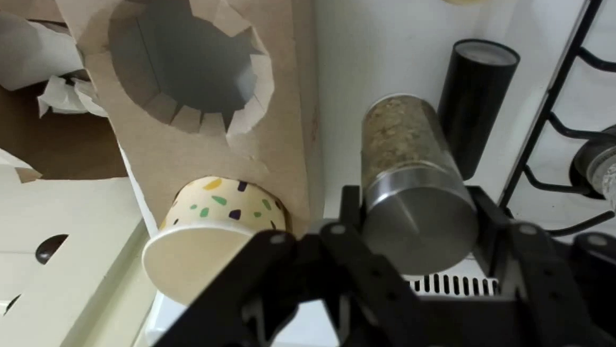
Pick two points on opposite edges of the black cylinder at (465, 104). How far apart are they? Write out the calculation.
True span ≈ 3.9 cm
Edges: (441, 95), (496, 117)
Span in the image = √((496 − 441)² + (117 − 95)²) = 59 px
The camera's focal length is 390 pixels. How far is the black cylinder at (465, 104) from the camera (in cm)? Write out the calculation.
Distance from the camera = focal length × true span ÷ span in the image = 390 × 3.9 ÷ 59 = 25.8 cm
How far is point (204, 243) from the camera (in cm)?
21.6
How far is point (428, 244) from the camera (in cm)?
14.8
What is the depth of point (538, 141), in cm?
37.6
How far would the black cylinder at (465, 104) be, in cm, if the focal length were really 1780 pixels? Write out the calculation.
Distance from the camera = focal length × true span ÷ span in the image = 1780 × 3.9 ÷ 59 = 117.7 cm
